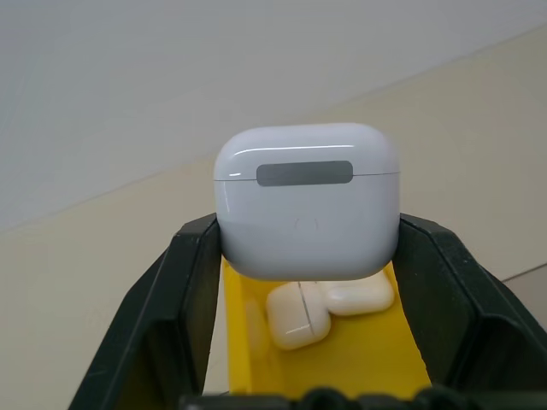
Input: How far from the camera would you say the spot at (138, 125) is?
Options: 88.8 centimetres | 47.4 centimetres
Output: 47.4 centimetres
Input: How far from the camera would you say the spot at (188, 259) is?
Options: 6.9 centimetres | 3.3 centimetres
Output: 6.9 centimetres
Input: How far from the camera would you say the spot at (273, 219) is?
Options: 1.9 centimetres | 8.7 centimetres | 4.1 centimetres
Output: 8.7 centimetres
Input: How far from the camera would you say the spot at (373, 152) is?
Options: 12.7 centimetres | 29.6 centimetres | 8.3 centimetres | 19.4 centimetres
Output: 8.3 centimetres
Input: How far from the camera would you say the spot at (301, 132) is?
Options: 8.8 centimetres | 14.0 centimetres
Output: 8.8 centimetres
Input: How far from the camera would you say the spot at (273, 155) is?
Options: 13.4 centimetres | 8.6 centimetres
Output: 8.6 centimetres
